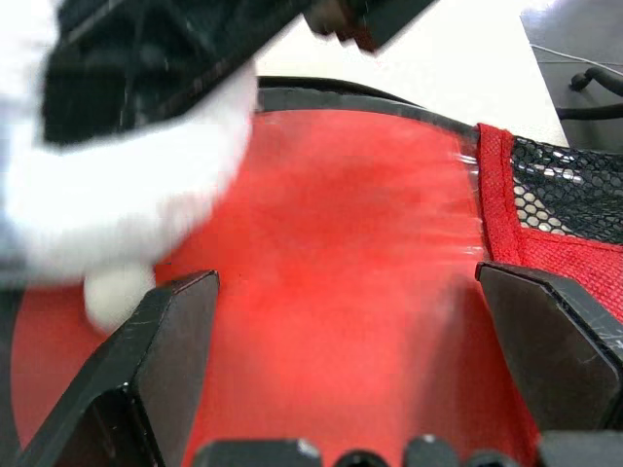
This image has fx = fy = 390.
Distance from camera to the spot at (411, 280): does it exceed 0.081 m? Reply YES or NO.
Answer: YES.
